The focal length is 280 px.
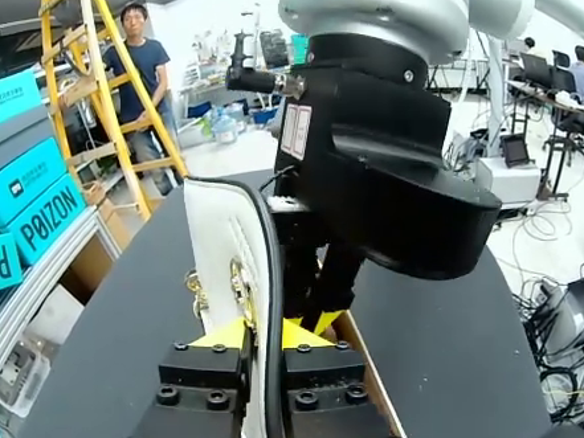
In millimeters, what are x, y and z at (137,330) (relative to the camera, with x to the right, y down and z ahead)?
(-234, 173, 359)

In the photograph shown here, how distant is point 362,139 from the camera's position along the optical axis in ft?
0.364

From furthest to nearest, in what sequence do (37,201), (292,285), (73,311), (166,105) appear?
1. (166,105)
2. (73,311)
3. (37,201)
4. (292,285)

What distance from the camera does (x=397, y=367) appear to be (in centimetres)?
26.8

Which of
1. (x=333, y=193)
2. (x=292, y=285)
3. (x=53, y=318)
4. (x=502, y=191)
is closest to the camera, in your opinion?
(x=333, y=193)

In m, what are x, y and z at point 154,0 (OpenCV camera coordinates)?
(-2.357, -4.025, 3.475)

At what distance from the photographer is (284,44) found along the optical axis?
13.282ft

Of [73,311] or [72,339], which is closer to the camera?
[72,339]

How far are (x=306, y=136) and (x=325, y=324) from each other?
146 mm

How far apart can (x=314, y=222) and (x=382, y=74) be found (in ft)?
0.259

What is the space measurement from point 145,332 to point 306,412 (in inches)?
15.26

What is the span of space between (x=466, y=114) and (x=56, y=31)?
634.2cm

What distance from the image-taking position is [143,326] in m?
0.367

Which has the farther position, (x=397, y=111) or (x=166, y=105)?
(x=166, y=105)

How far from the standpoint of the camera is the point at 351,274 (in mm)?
184

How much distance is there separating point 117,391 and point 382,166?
15.83 inches

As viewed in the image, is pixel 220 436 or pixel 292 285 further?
pixel 292 285

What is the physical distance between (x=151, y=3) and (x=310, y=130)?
573.7cm

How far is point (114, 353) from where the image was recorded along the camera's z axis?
1.056 feet

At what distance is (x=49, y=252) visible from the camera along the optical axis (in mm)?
645

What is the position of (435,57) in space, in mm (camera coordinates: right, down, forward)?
(78, -84, 116)

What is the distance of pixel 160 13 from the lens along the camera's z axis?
376.8 cm

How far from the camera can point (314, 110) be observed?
118 mm
